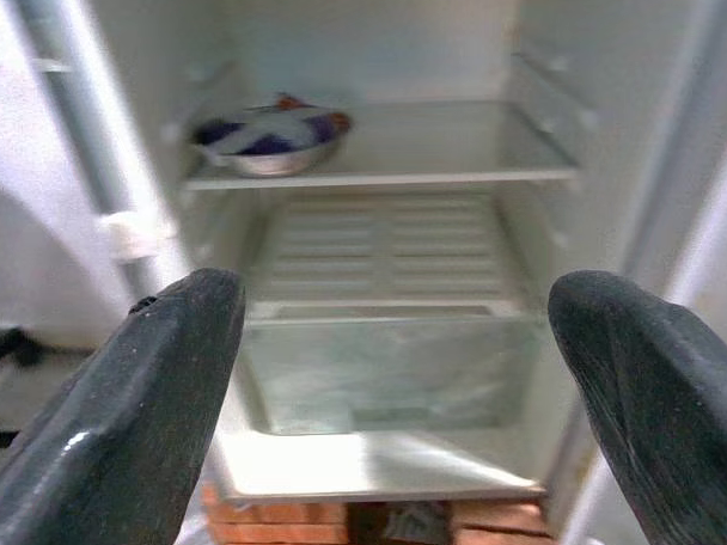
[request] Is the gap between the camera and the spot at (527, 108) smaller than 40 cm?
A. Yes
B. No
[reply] B
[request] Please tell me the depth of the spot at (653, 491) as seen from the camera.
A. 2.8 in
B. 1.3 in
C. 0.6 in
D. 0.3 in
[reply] A
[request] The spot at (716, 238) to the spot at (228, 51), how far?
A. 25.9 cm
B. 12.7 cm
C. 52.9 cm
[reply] C
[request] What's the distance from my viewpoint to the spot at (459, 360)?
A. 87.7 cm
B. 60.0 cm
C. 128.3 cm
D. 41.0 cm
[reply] B
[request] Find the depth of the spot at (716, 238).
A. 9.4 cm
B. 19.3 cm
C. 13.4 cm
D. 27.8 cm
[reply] D
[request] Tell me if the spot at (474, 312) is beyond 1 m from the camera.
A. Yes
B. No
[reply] B
